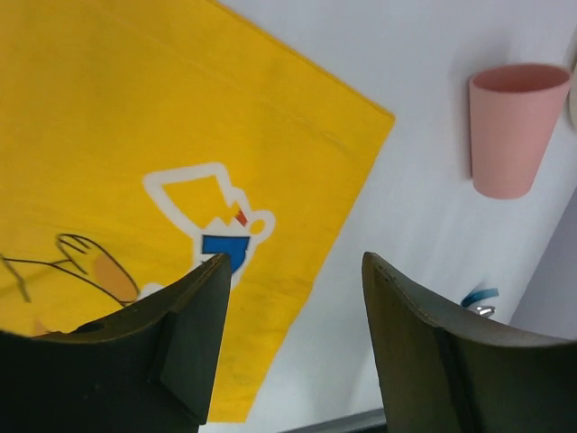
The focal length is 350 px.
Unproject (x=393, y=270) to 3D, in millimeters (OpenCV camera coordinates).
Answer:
(34, 18, 119)

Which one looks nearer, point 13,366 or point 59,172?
point 13,366

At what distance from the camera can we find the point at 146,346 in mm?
68

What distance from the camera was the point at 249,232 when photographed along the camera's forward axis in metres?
0.324

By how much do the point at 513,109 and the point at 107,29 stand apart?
34.1 centimetres

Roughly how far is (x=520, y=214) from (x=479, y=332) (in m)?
0.531

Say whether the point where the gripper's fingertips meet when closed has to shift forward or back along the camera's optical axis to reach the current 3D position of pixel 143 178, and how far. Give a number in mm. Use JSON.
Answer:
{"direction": "forward", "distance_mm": 118}

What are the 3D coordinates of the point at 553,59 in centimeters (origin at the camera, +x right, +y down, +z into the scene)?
(30.9, -18.7, 41.4)

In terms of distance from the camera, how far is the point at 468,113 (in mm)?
387

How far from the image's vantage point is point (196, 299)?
3.94 inches

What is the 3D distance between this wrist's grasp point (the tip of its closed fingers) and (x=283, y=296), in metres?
0.231

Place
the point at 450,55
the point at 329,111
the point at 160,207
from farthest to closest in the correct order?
1. the point at 450,55
2. the point at 329,111
3. the point at 160,207

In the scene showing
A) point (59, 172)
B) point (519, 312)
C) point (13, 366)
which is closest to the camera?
point (13, 366)

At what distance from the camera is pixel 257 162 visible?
30.2 centimetres

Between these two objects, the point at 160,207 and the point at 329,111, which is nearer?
the point at 160,207

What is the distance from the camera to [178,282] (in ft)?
0.358

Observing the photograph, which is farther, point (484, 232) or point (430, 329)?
point (484, 232)

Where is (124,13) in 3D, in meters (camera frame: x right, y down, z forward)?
(-0.109, -0.132, 0.225)

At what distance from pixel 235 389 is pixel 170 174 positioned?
0.846ft

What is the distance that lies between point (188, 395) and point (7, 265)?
0.774 feet

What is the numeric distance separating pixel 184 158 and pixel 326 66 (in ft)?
0.463

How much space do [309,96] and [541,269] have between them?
549mm

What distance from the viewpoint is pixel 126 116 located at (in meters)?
0.247

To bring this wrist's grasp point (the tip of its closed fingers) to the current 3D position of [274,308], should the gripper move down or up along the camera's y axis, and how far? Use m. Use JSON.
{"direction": "down", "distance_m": 0.078}

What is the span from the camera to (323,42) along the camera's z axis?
28.8 centimetres

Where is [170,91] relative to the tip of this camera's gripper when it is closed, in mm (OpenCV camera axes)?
(-89, -110, 104)

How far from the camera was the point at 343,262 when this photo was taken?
0.391m
